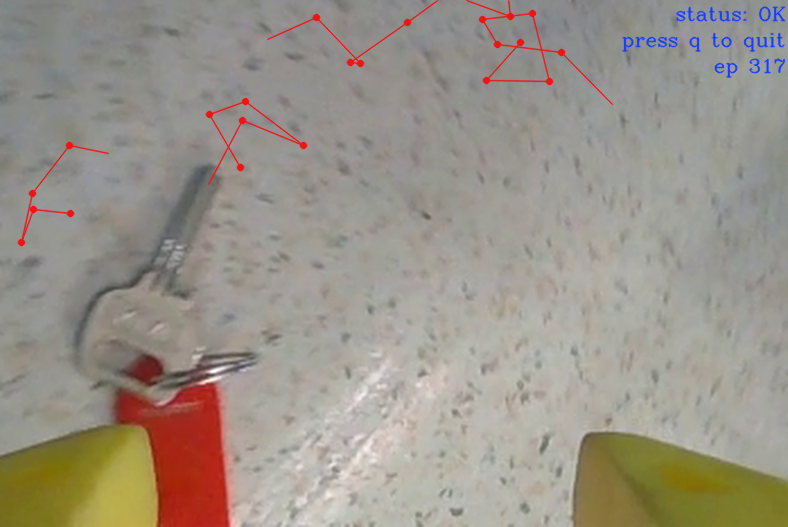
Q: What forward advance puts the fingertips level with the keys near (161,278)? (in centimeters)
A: Approx. 9.2 centimeters
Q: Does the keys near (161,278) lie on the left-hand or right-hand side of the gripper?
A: Left
